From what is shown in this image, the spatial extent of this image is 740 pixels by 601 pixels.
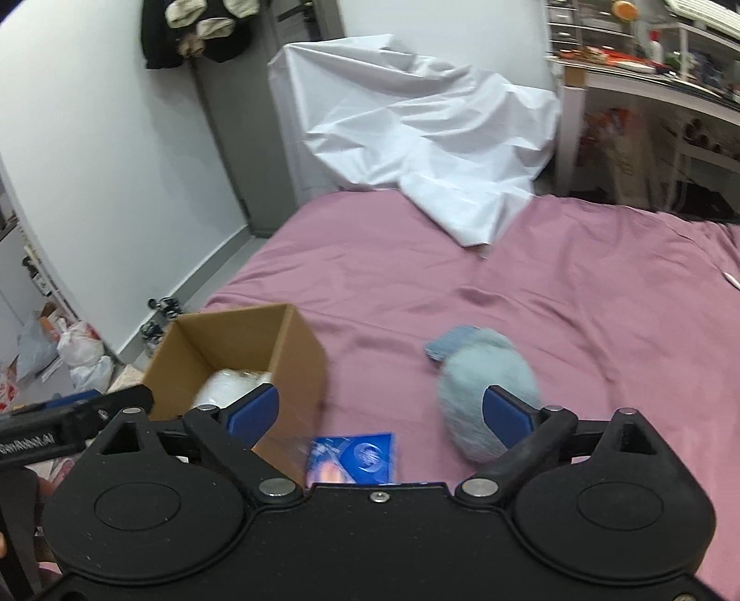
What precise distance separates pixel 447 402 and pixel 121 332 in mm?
1413

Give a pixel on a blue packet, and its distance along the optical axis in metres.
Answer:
(354, 458), 0.253 metres

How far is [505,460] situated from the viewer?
0.065 m

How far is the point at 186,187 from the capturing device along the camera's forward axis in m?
1.287

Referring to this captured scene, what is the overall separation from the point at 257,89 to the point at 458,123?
0.920 metres

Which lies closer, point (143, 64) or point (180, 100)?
point (143, 64)

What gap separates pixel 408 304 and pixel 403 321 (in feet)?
0.086

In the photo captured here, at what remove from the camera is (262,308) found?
30.5cm

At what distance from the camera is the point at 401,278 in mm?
438

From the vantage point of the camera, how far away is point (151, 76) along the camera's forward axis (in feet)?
3.081

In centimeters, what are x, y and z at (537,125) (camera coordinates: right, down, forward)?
(30.3, -34.8, 54.9)

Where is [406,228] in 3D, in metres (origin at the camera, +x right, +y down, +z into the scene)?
(0.041, -0.119, 0.521)

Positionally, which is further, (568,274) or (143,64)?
(143,64)

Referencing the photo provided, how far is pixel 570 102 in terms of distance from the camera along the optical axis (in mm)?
436

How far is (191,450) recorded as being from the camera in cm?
7.7

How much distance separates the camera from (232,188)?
1.528m

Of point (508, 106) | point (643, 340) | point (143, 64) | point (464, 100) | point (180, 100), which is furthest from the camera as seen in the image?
point (180, 100)

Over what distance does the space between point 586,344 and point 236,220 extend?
1665 mm
